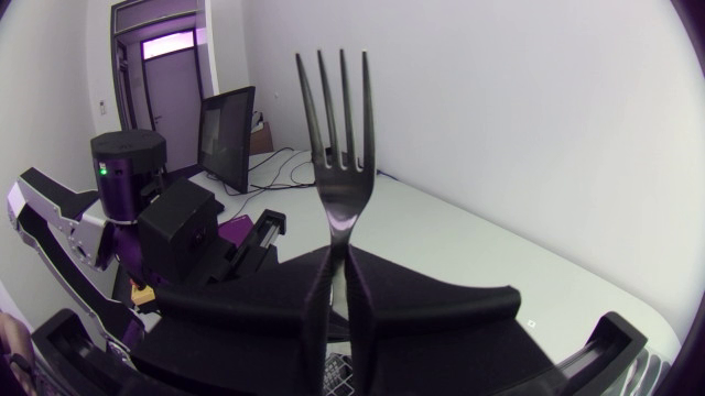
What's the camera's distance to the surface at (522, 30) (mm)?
401 mm

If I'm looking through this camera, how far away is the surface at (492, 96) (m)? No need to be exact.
0.55 m

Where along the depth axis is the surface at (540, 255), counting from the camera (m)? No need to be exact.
0.49 m

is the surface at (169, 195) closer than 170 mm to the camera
yes

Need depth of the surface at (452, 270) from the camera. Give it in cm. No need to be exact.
52 cm

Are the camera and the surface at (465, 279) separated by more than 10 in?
yes

